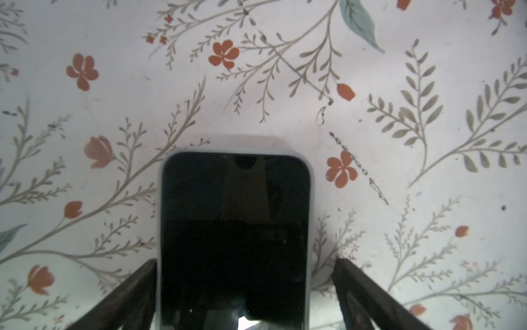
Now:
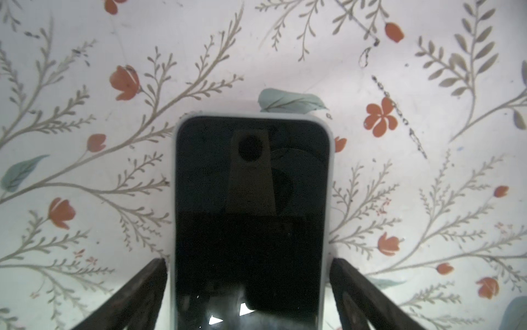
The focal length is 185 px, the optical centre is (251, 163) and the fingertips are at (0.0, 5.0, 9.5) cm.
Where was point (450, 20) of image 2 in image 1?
[395, 78]
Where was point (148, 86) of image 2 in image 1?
[121, 154]
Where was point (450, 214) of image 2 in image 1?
[416, 256]
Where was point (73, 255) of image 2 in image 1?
[53, 321]
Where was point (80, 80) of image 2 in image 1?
[56, 152]
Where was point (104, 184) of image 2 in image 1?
[82, 248]
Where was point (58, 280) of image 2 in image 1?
out of view
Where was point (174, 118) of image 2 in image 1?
[147, 181]
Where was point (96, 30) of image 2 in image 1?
[70, 106]
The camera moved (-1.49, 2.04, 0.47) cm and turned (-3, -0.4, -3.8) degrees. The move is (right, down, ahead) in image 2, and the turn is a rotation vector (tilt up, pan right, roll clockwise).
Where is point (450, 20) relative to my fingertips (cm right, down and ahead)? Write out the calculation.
Same point in image 1: (395, 78)
Lens distortion: small
Corrected for the turn = (395, 78) rotated by (3, 0.4, 3.8) degrees = (407, 76)
Disparity in y = 76 − 20 = 56 px
Pixels from centre = 76 − 163 = -87 px
Depth = (focal length × move down − pixels from centre × move ahead) ÷ disparity = (185 × 2.04 − (-87) × 0.47) ÷ 56 = (377.4 − (-40.89)) ÷ 56 = 418.29 ÷ 56 = 7.5 cm
Right of the camera ≈ 8.1 cm
Down from the camera ≈ -5.4 cm
From the fingertips = (right, down, depth) − fingertips = (8.1, -5.4, 7.5) − (0.0, 5.0, 9.5) = (8.1, -10.4, -2.0) cm
Is that point where the fingertips would close? no
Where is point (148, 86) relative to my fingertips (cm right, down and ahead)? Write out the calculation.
Same point in image 1: (121, 154)
Lens distortion: small, but non-square pixels can throw off triangulation
Estimated depth ≈ 8.6 cm
Right of the camera ≈ -4.7 cm
Down from the camera ≈ -3.3 cm
From the fingertips = (right, down, depth) − fingertips = (-4.7, -3.3, 8.6) − (0.0, 5.0, 9.5) = (-4.7, -8.3, -0.9) cm
Is that point where the fingertips would close? no
